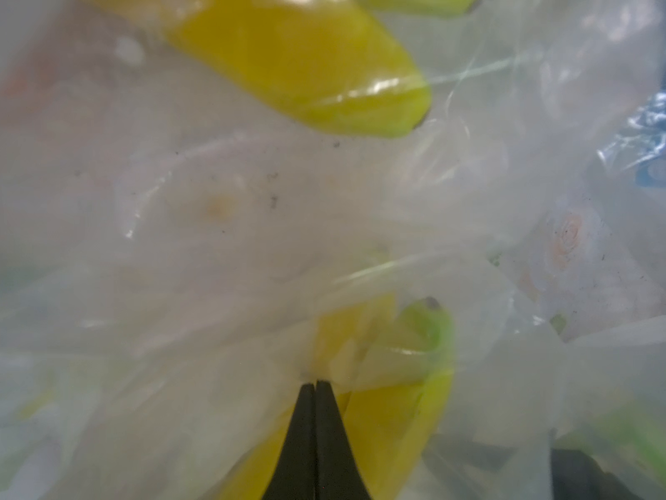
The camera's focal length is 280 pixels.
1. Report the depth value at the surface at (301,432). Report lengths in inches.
2.9 inches.
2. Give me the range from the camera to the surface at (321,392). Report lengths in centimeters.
8.7 centimeters.
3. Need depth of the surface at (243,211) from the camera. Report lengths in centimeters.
11.8 centimeters.
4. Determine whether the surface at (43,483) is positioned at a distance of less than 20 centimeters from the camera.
Yes.
